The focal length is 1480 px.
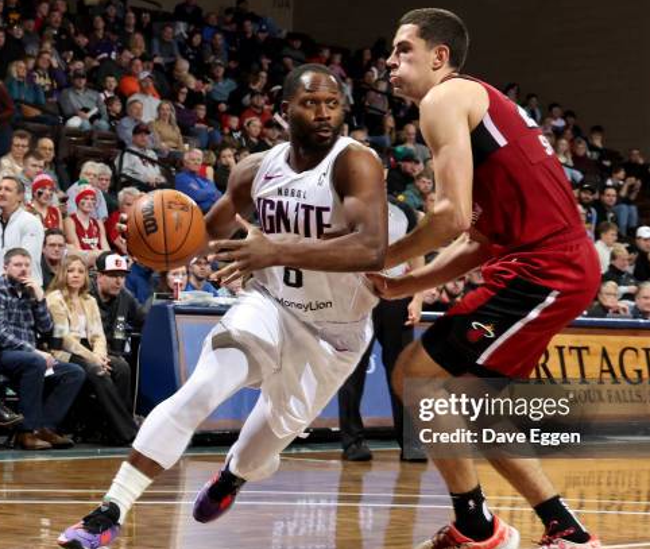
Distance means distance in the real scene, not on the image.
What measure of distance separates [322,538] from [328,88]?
79.0 inches

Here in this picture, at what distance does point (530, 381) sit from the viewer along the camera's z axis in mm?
13308

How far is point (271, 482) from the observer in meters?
9.14

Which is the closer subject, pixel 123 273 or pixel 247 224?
pixel 247 224

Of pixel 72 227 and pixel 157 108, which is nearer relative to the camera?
pixel 72 227

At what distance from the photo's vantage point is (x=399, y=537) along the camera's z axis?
259 inches

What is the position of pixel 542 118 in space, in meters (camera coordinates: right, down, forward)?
(4.04, -2.90, 27.56)

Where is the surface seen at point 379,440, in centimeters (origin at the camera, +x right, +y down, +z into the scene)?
(49, 150, 1339)

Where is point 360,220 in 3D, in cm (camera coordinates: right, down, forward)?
(13, -20, 546)

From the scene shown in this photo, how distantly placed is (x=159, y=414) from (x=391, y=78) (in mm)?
1567

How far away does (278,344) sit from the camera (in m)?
5.70

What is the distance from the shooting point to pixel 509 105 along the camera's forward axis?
18.0ft

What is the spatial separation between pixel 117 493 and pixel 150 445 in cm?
21

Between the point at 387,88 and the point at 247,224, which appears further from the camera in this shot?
the point at 387,88

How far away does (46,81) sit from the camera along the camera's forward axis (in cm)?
1769

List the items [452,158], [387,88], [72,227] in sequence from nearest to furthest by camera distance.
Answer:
[452,158]
[72,227]
[387,88]

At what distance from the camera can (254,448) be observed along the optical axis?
5.92 metres

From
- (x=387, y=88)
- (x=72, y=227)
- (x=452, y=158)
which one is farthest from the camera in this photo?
(x=387, y=88)

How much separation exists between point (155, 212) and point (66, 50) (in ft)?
45.8

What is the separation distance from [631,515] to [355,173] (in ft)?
9.77

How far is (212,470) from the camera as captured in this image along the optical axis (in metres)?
9.98

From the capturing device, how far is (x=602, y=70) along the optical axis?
2803 cm

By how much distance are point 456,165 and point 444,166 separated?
0.05m
